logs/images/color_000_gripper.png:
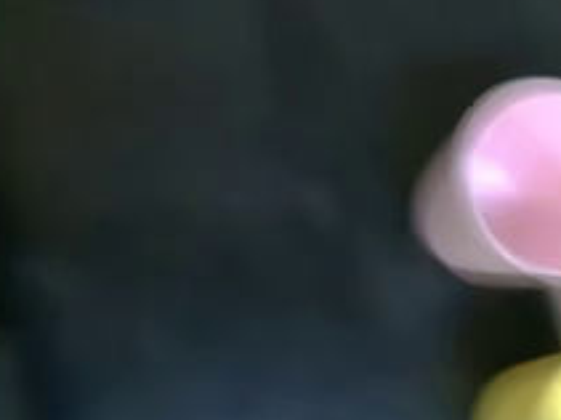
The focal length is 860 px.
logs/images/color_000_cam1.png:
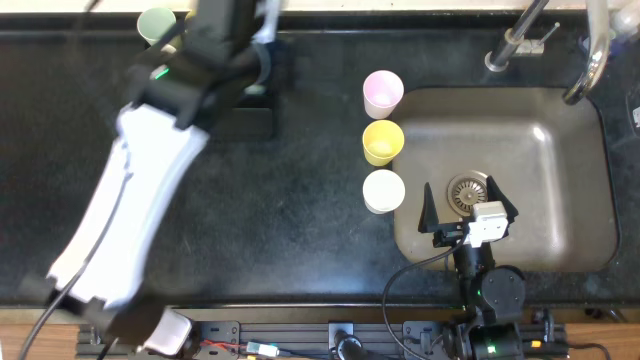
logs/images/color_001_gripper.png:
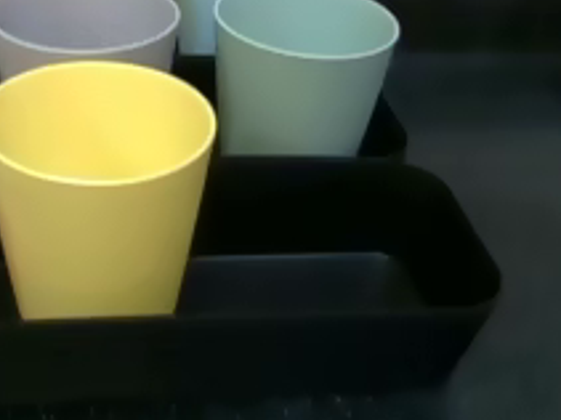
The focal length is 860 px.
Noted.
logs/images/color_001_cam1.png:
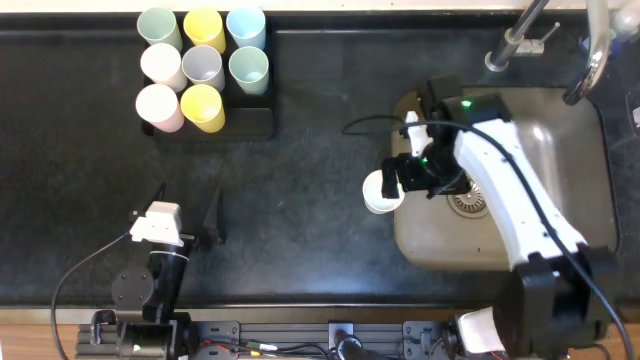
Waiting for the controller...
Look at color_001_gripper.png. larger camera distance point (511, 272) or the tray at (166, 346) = point (511, 272)
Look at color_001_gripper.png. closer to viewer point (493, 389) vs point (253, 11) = point (493, 389)
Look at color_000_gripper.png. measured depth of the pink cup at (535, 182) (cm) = 38.6
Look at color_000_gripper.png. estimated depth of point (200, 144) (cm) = 41.2
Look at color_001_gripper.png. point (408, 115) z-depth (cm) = 49.8
